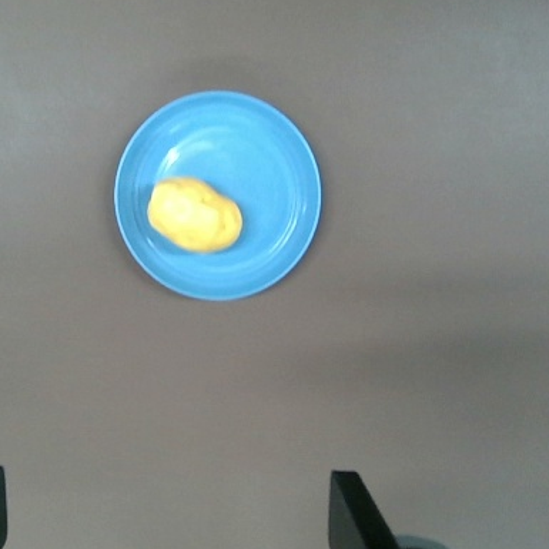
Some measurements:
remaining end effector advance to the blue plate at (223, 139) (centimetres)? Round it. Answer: about 40 centimetres
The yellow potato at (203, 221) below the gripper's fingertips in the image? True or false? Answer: false
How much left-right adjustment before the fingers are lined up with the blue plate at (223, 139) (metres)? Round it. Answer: 0.03 metres right
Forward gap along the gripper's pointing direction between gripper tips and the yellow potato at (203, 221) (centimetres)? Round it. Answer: about 35 centimetres
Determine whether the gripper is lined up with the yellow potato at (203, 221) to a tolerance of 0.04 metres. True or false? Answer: false
